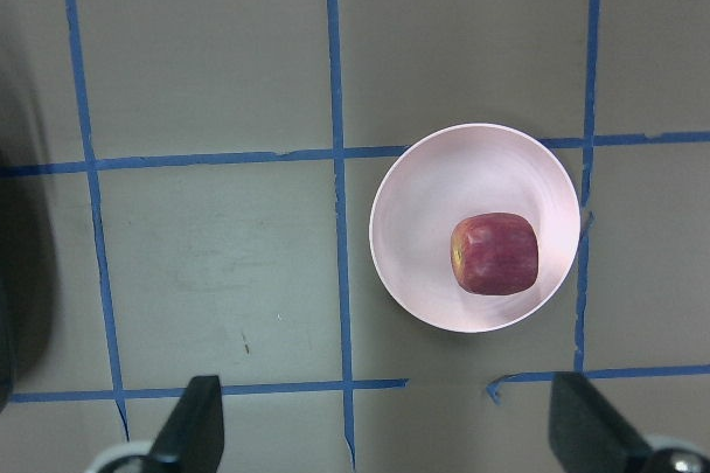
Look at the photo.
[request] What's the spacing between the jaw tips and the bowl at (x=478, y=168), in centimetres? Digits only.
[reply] 39.6
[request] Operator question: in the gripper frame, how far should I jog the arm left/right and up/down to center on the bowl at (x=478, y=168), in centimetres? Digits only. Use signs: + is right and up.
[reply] (10.6, 4.4)
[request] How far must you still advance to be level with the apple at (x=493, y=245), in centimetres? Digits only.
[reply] 30.8
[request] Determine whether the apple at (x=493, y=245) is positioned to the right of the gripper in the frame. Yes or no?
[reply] yes
